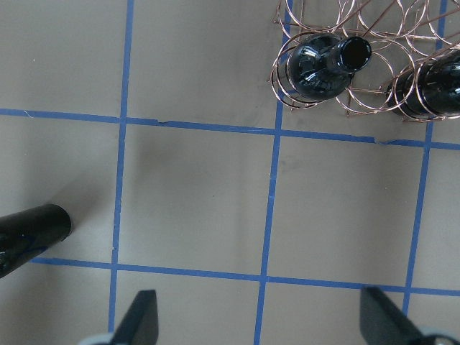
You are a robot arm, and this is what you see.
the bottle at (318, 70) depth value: 0.341 m.
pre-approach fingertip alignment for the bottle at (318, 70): Right 0.077 m, up 0.141 m.
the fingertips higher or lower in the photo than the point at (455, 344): Higher.
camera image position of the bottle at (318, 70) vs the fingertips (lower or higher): Higher.
